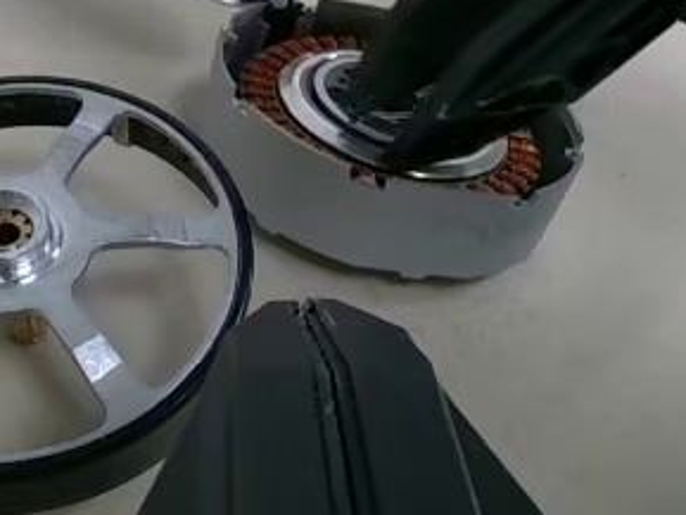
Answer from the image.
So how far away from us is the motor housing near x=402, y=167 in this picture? 20.7 centimetres
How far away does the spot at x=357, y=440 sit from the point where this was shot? 6.9 centimetres
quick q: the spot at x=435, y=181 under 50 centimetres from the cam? Yes
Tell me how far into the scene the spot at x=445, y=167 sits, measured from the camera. 21.2 centimetres
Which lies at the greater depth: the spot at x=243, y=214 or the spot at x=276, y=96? The spot at x=276, y=96
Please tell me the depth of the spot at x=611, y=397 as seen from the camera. 22.0 centimetres
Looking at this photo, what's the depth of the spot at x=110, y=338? 17.6 centimetres
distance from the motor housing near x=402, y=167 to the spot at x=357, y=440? 14.3 centimetres
